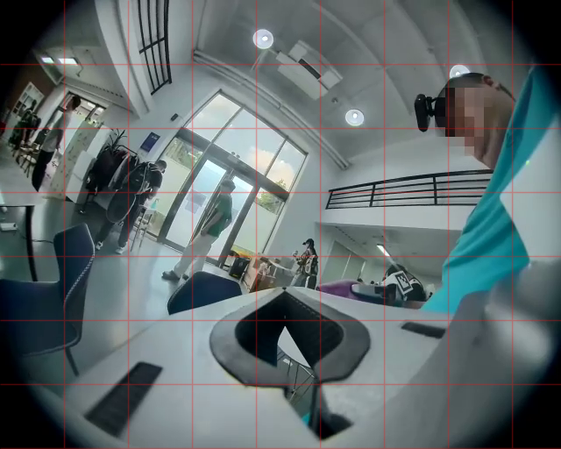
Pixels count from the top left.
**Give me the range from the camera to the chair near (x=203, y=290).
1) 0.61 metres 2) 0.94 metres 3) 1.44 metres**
1

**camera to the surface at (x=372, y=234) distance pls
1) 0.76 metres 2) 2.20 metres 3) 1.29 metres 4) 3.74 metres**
4

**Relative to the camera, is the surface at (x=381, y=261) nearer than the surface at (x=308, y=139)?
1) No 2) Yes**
1

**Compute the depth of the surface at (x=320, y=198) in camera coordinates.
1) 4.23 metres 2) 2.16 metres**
1

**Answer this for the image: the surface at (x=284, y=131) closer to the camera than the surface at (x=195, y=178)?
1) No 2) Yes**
1

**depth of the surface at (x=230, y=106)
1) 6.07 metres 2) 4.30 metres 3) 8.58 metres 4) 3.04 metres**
4

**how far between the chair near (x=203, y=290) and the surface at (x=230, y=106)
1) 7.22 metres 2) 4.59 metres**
2

